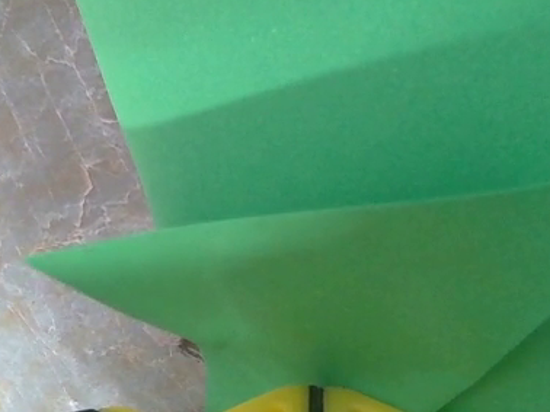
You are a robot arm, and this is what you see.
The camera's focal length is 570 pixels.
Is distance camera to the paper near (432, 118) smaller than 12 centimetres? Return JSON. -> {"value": true}
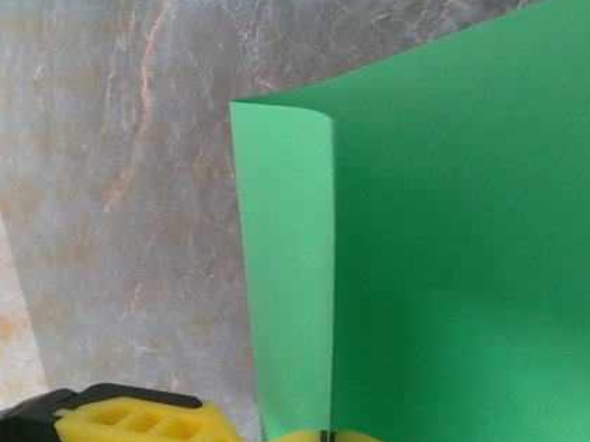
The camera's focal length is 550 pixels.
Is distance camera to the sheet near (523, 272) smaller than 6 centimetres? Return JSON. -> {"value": false}
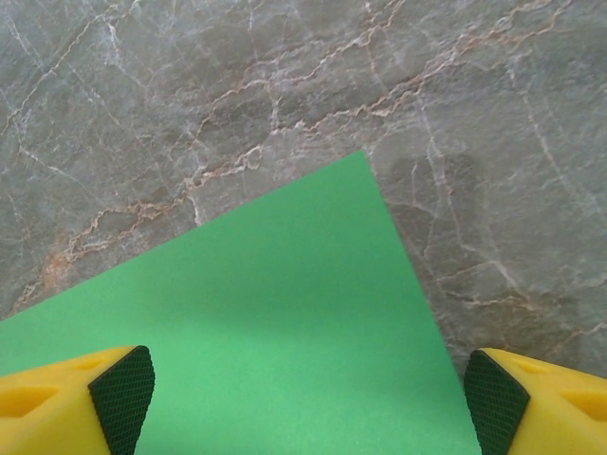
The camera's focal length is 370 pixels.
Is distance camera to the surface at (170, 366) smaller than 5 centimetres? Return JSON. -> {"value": false}
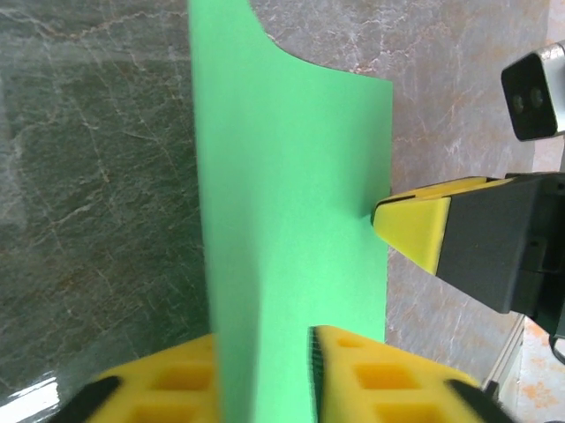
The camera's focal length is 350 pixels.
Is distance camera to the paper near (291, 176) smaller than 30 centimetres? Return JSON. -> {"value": true}
